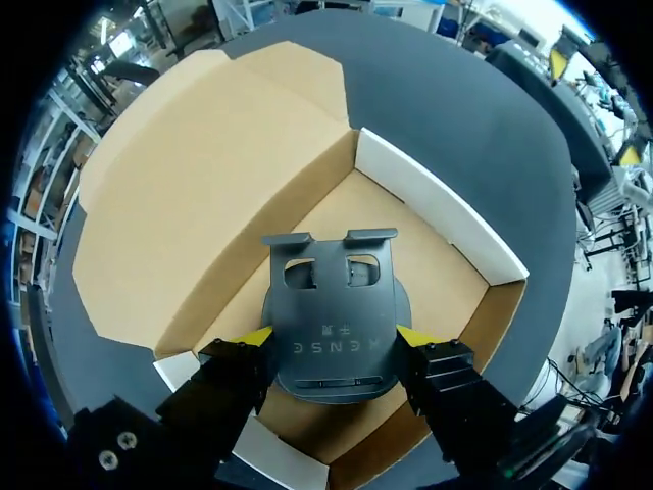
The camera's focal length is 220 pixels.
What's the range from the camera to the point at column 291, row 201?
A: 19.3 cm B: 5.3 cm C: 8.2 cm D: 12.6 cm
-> D
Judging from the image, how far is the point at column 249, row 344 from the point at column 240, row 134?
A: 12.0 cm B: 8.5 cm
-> A
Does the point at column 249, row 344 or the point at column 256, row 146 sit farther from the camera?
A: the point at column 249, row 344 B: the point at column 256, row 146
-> B
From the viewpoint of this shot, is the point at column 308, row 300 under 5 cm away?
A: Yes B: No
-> B
